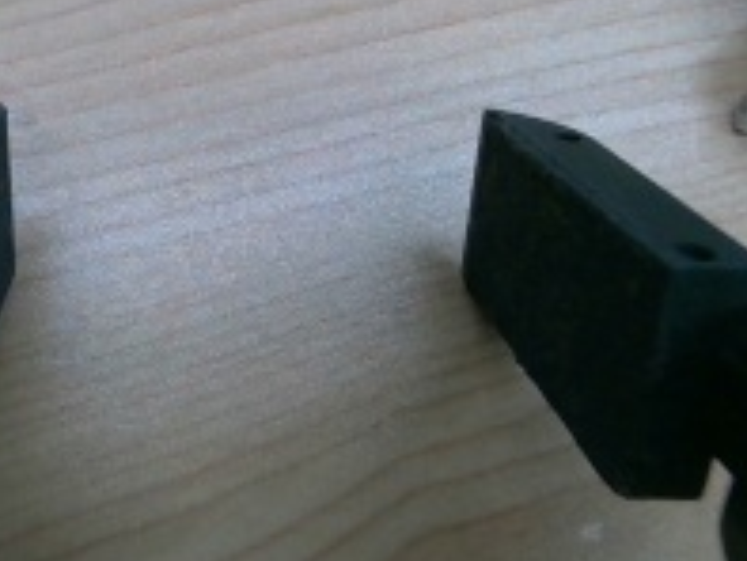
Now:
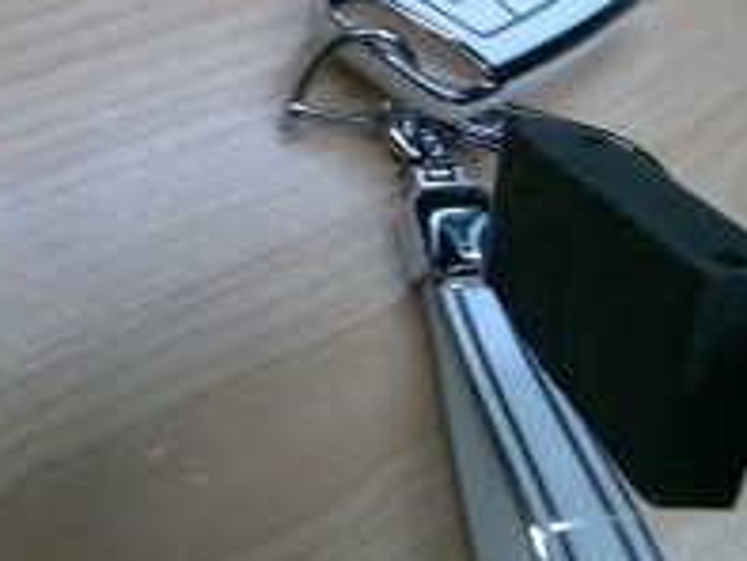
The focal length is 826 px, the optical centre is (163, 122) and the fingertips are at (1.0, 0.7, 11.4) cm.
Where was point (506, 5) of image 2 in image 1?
out of view
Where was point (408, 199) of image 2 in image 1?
out of view
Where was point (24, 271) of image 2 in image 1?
[403, 270]
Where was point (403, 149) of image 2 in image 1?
out of view
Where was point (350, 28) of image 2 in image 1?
out of view
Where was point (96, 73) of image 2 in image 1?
[486, 40]
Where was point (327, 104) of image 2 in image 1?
out of view
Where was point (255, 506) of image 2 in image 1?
out of view
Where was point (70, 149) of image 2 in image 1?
[458, 127]
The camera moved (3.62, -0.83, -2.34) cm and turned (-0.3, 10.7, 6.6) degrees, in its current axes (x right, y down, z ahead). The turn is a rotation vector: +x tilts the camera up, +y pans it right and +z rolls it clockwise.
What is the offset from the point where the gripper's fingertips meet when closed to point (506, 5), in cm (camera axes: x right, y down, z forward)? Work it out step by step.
In image 1: out of view, so can't triangulate
Depth by eye: about 14.9 cm
Right of the camera = (x - centre x) * depth / focal length = (506 - 163) * 14.9 / 826 = 6.2 cm
Down from the camera = (y - centre y) * depth / focal length = (5 - 122) * 14.9 / 826 = -2.1 cm
From the fingertips = (right, down, depth) - fingertips = (6.2, -2.1, 14.9) - (1.0, 0.7, 11.4) = (5.2, -2.8, 3.5) cm
Would the fingertips close on that exact spot? no
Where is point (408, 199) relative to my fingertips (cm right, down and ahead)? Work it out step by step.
In image 1: out of view, so can't triangulate
Depth by eye: about 14.6 cm
Right of the camera = (x - centre x) * depth / focal length = (408 - 163) * 14.6 / 826 = 4.3 cm
Down from the camera = (y - centre y) * depth / focal length = (199 - 122) * 14.6 / 826 = 1.4 cm
From the fingertips = (right, down, depth) - fingertips = (4.3, 1.4, 14.6) - (1.0, 0.7, 11.4) = (3.3, 0.7, 3.2) cm
Would the fingertips close on that exact spot? no
